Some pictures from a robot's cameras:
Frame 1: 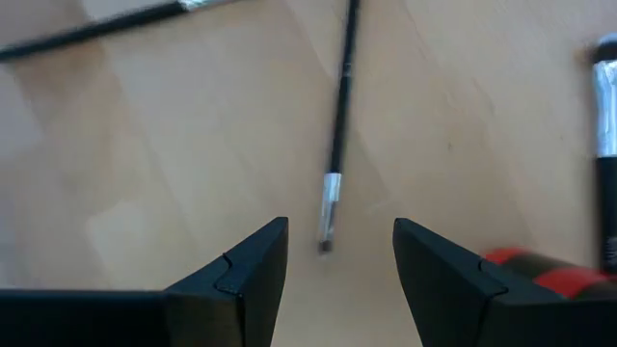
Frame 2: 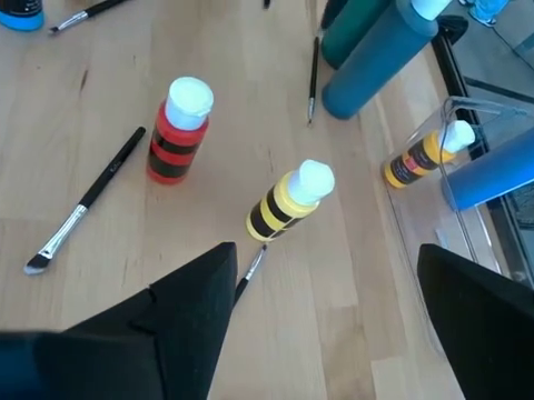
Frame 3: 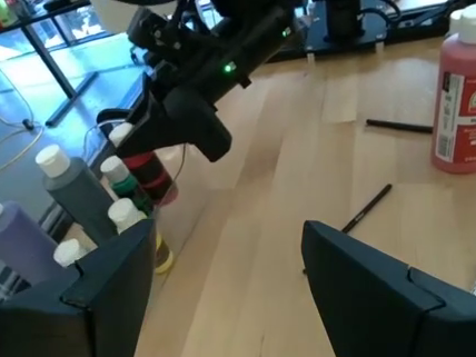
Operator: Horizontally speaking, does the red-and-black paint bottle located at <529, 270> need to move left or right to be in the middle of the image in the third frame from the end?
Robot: left
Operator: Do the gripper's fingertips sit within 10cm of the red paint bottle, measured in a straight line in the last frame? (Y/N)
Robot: N
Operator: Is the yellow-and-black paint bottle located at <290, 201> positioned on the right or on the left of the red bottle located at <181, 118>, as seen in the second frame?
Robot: right
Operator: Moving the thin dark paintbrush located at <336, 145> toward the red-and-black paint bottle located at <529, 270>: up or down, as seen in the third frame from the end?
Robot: down
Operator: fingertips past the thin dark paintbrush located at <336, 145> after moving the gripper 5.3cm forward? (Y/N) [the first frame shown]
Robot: Y
